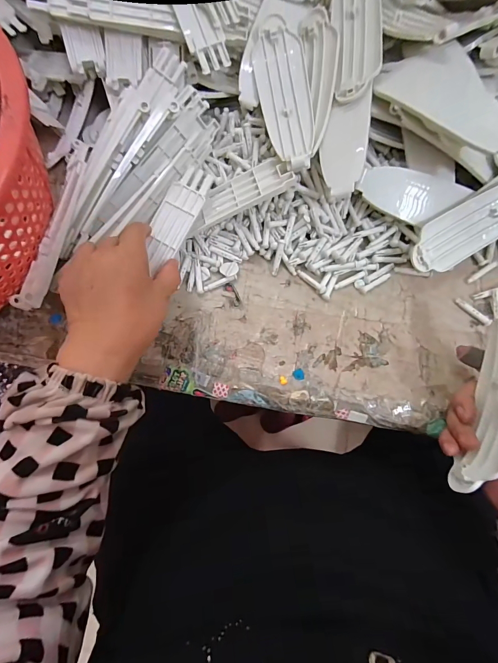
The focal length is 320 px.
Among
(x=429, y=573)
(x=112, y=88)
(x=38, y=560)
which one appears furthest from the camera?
(x=112, y=88)

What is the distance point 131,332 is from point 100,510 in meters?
0.148

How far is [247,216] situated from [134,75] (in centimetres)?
20.6

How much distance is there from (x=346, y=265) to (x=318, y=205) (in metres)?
0.071

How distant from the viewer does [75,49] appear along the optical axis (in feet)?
1.163

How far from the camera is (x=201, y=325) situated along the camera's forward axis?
0.344 meters

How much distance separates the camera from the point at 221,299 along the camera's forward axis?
1.155ft

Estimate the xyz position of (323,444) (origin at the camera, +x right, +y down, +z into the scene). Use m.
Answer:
(0.222, 0.337, 0.947)

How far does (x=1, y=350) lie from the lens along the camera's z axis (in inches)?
13.66

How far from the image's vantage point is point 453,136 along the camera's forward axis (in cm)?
28.7

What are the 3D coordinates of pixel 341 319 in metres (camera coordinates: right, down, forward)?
(0.099, -0.012, 0.340)

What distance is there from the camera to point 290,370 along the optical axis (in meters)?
0.326

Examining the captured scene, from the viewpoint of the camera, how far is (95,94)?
39.6 cm

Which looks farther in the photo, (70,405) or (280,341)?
(280,341)

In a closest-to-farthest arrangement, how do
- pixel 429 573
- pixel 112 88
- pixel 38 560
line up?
1. pixel 38 560
2. pixel 429 573
3. pixel 112 88

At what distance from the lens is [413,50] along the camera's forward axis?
328 millimetres

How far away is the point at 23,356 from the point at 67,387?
0.541ft

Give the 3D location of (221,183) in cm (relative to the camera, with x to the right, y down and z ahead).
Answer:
(-3.0, -16.1, 34.5)

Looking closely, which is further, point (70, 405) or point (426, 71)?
point (426, 71)

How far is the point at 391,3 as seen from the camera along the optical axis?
13.21 inches

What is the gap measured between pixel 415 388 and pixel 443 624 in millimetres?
201

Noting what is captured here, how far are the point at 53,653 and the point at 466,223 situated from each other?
47.7 cm

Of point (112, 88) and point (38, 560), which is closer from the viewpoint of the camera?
point (38, 560)
